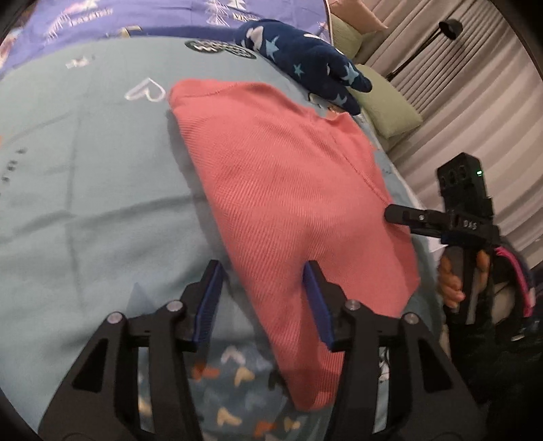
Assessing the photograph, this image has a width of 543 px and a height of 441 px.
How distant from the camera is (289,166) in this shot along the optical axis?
14.1 centimetres

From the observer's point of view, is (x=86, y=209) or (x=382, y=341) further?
(x=86, y=209)

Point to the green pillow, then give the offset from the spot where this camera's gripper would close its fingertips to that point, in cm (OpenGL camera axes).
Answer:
(387,108), offset (62.3, 56.5, -68.0)

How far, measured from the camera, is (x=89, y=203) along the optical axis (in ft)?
0.31

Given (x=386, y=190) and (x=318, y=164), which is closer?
(x=318, y=164)

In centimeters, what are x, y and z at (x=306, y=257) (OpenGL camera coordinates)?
(2.5, -2.5, -11.7)

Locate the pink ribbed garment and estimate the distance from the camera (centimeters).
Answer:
[291, 189], 13.0 centimeters

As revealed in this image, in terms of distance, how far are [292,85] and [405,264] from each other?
31.5 cm

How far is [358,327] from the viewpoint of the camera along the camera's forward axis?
63mm

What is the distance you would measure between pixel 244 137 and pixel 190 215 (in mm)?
62

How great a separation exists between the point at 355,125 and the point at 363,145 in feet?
0.12

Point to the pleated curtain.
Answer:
(481, 88)

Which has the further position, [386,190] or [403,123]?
[403,123]

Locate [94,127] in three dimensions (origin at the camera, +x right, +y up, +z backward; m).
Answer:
(-0.133, 0.069, -0.114)

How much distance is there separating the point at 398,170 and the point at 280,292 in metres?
1.32

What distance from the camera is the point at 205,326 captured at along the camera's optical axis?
0.07 metres

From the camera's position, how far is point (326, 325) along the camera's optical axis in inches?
2.85

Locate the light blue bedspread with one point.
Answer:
(85, 176)

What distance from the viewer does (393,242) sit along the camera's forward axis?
17.7 centimetres

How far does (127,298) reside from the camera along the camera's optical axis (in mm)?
85

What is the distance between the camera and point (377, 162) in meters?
0.30
